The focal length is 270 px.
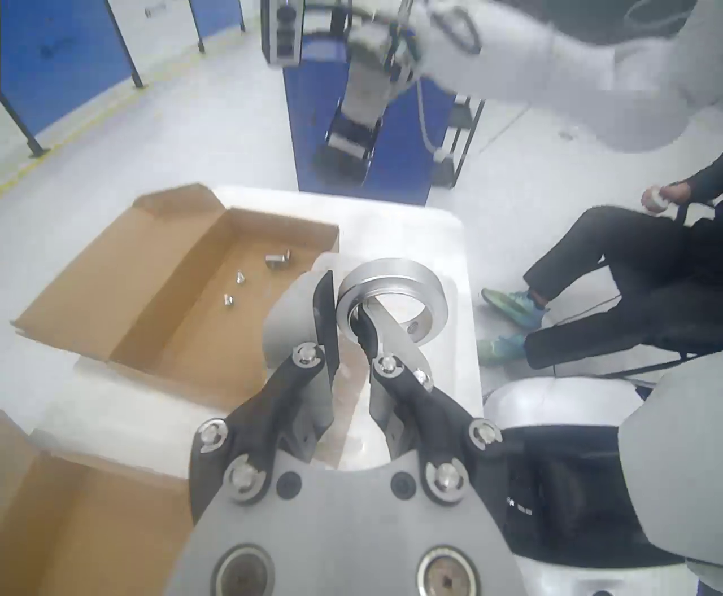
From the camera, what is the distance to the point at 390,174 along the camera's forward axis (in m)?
1.213

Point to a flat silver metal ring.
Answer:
(393, 299)

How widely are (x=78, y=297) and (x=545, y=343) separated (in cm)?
127.8

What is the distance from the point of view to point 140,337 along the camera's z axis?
0.362 metres

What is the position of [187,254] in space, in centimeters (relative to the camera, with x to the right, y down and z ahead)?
(-26.1, -7.2, 43.0)

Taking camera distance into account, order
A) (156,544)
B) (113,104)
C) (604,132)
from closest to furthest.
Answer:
(156,544) < (604,132) < (113,104)

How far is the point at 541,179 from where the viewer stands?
2091mm

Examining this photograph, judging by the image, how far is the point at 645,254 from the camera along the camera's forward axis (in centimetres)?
79.6

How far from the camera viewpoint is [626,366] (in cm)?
117.5

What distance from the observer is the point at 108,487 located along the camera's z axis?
29.8 centimetres

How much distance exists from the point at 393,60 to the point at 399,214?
0.375 m

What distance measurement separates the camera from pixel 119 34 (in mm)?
2435

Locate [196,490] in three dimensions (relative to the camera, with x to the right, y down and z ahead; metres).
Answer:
(-0.037, 0.046, 0.062)

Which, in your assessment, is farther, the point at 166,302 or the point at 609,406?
the point at 609,406

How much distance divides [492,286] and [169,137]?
9.420 feet

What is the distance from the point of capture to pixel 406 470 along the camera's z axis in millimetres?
63

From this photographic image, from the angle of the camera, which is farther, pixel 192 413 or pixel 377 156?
pixel 377 156

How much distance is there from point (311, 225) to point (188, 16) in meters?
4.884
